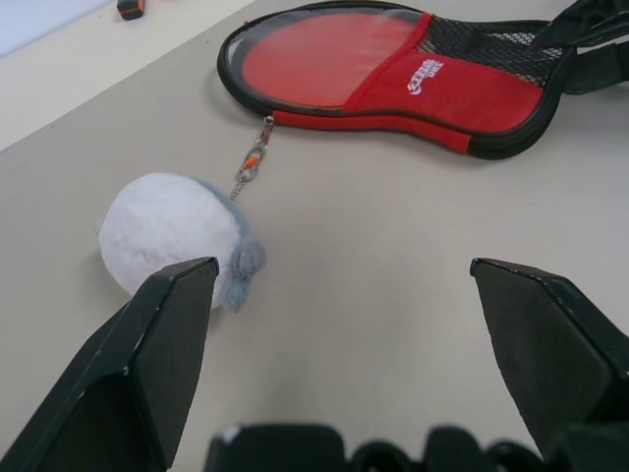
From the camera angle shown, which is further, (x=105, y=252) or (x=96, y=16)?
(x=96, y=16)

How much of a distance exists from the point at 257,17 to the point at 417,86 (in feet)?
0.710

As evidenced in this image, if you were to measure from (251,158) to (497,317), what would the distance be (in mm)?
209

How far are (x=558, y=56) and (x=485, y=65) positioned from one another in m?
0.048

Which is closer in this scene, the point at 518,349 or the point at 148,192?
the point at 518,349

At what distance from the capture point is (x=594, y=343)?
0.062 meters

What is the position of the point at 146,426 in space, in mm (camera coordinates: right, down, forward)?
(-27, 31, 62)

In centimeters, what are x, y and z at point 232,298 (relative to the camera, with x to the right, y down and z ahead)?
(-3.8, 2.9, 18.1)

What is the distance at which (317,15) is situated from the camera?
1.175ft

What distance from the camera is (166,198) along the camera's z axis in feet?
0.574

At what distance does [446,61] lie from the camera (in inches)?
11.02

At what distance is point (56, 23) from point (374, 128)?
17.82 inches

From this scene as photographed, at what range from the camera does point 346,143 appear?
268mm

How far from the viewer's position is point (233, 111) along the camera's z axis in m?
0.304

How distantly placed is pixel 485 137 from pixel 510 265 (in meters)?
0.166

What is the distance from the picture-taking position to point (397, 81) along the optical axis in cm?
27.6

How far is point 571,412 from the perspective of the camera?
66 millimetres

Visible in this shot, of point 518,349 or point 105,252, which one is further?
point 105,252

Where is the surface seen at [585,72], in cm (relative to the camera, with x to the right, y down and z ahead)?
(18.2, -11.2, 25.8)

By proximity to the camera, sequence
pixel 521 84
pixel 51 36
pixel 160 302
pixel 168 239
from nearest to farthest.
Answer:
pixel 160 302
pixel 168 239
pixel 521 84
pixel 51 36

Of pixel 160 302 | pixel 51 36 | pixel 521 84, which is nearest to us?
pixel 160 302

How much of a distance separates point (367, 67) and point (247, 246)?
197 mm

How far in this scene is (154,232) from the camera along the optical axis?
16.8 centimetres
